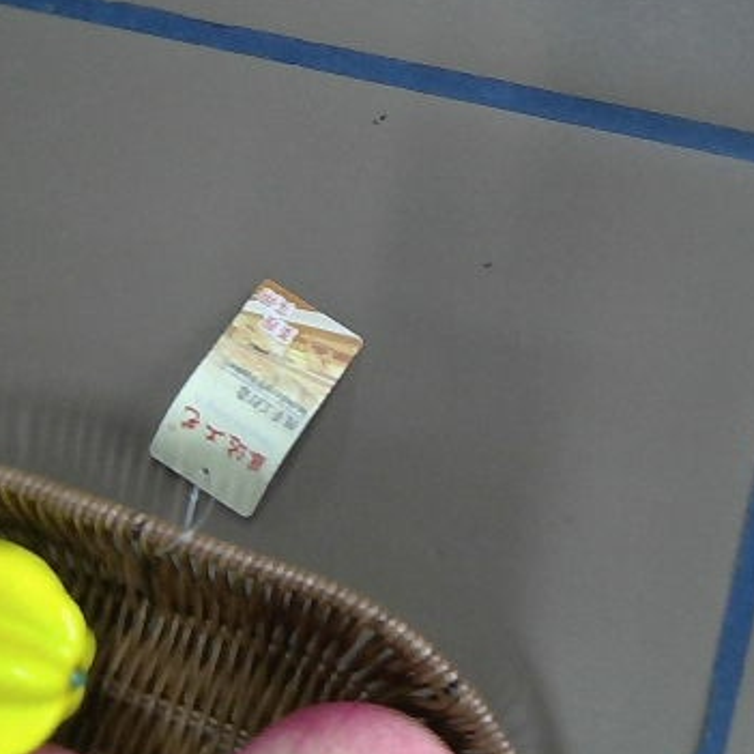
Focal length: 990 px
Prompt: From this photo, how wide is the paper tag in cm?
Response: 4.2 centimetres.

